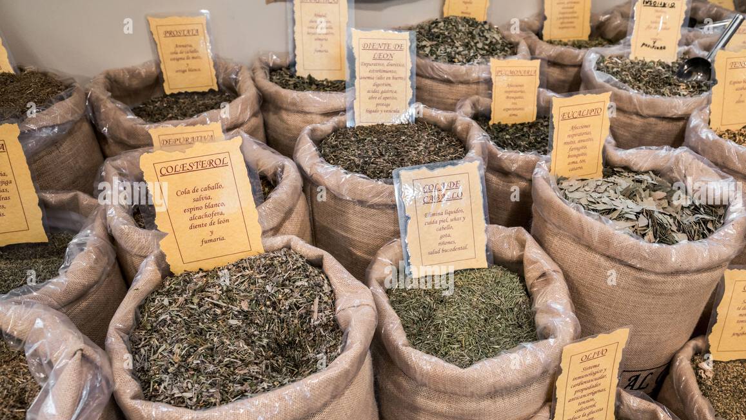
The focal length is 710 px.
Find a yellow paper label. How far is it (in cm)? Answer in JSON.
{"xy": [204, 206], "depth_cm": 102.5}
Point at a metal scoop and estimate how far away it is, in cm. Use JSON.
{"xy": [706, 64], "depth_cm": 158.4}
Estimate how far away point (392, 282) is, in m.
1.153
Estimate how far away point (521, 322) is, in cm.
112.6
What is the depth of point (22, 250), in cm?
114.4
